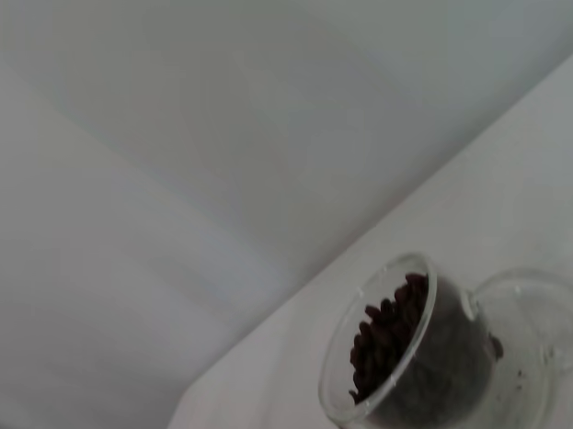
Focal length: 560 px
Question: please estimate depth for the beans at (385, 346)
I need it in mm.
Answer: Close to 265mm.

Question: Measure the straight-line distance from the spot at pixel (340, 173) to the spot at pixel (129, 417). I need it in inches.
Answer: Approximately 28.4in.

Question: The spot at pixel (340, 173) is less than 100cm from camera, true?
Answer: yes

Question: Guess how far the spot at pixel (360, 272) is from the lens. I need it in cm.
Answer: Close to 52.4cm.

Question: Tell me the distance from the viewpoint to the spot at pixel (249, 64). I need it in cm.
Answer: Somewhere near 50.9cm.

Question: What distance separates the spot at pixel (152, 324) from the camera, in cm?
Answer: I'd estimate 82.5cm.

